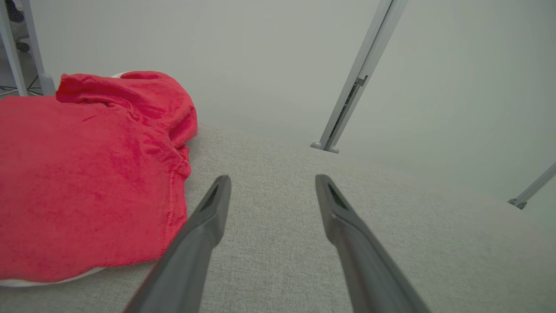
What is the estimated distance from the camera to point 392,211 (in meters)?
0.322

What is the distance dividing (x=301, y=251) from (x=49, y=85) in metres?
1.014

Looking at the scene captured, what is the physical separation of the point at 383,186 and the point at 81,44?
945 millimetres

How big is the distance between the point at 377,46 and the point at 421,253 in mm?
617

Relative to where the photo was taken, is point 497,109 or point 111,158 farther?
point 497,109

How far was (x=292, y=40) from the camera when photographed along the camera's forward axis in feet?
2.067

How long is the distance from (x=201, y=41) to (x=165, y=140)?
0.558 metres

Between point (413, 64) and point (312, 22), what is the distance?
0.346m

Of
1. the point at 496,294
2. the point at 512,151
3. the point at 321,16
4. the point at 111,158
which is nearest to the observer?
the point at 111,158

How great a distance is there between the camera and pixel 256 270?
0.628 ft

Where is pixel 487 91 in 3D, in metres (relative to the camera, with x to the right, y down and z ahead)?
(0.720, -0.256, 0.699)

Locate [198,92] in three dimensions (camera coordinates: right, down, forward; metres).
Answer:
(-0.271, -0.248, 0.717)

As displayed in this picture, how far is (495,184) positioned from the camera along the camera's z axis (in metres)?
0.924

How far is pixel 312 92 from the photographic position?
71.5cm

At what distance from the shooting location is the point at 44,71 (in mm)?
665

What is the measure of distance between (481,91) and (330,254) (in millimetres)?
873

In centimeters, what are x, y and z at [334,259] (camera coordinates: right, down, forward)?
(5.9, 9.9, 22.3)

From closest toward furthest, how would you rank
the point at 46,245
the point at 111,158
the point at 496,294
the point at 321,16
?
the point at 46,245, the point at 111,158, the point at 496,294, the point at 321,16

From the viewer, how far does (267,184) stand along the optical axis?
0.295 meters

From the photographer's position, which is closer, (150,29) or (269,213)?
(269,213)

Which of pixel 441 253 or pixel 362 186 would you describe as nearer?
pixel 441 253

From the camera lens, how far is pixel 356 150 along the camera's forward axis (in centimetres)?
84.0

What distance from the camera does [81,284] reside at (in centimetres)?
14.8
